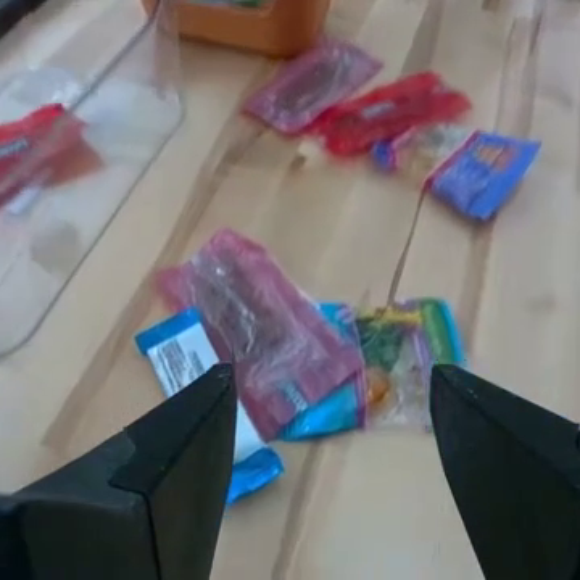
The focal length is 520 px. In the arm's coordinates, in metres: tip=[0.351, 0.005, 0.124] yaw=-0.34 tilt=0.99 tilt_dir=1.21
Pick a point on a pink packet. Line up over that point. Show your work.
Pink packet: pixel (324, 74)
Spot straight below the gripper: (307, 530)
Gap right in the image ~ 0.019 m
Gap up in the image ~ 0.308 m
Image right, in the arm's axes = (cos(yaw), sin(yaw)) = (cos(-0.34), sin(-0.34)) = (0.943, -0.333)
Image up, in the arm's axes = (-sin(yaw), cos(yaw)) = (0.333, 0.943)
Move = gap right * image right + gap up * image up = 0.019 * (0.943, -0.333) + 0.308 * (0.333, 0.943) = (0.120, 0.284) m
Target = tip + move = (0.351, 0.005) + (0.120, 0.284) = (0.471, 0.289) m
Length of the move = sqrt(0.120**2 + 0.284**2) = 0.308 m
Already lined up (within 0.02 m)? 0.308 >= 0.02, so no
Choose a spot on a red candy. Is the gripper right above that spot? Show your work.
Red candy: pixel (410, 103)
Spot straight below the gripper: (307, 530)
Gap right in the image ~ 0.077 m
Gap up in the image ~ 0.273 m
Image right, in the arm's axes = (cos(yaw), sin(yaw)) = (cos(-0.34), sin(-0.34)) = (0.943, -0.333)
Image up, in the arm's axes = (-sin(yaw), cos(yaw)) = (0.333, 0.943)
Move = gap right * image right + gap up * image up = 0.077 * (0.943, -0.333) + 0.273 * (0.333, 0.943) = (0.164, 0.232) m
Target = tip + move = (0.351, 0.005) + (0.164, 0.232) = (0.515, 0.237) m
Length of the move = sqrt(0.164**2 + 0.232**2) = 0.284 m
Lined up (within 0.02 m)? 0.284 >= 0.02, so no
